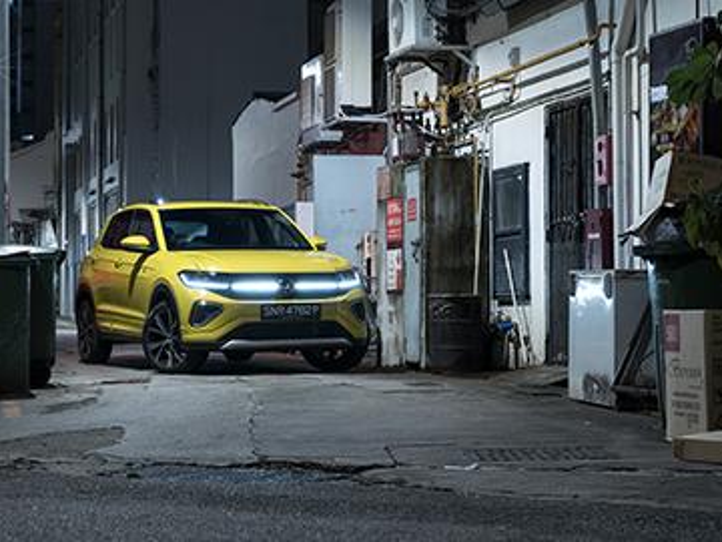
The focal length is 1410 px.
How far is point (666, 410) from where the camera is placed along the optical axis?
27.6ft

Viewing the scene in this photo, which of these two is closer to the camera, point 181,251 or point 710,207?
point 710,207

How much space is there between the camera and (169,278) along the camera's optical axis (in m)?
13.4

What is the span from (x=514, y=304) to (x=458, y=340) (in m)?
1.06

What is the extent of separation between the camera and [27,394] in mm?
11131

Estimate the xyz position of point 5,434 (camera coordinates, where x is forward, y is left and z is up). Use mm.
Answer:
(8672, 2220, -1022)

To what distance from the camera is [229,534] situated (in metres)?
5.10

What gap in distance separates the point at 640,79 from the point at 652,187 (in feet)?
11.7

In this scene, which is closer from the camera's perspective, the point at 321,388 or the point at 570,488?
the point at 570,488

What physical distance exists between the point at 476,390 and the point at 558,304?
97.6 inches

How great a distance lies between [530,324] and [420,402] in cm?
428

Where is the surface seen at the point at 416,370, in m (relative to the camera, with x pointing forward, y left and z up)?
(14.74, -0.57, -1.03)

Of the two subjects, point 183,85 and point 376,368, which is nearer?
point 376,368

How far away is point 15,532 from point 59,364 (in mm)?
10648

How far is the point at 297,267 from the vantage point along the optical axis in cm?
1350

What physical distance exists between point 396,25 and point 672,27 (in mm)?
5468

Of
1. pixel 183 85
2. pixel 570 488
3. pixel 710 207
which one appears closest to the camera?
pixel 570 488

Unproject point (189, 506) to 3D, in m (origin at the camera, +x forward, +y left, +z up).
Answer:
(5.78, 0.71, -0.97)

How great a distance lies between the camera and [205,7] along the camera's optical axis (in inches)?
1340

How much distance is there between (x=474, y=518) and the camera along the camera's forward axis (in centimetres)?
553

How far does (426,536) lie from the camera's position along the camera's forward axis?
5.10m

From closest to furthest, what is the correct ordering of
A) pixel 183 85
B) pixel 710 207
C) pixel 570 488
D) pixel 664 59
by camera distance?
1. pixel 570 488
2. pixel 710 207
3. pixel 664 59
4. pixel 183 85

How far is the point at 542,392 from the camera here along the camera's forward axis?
12.1 m
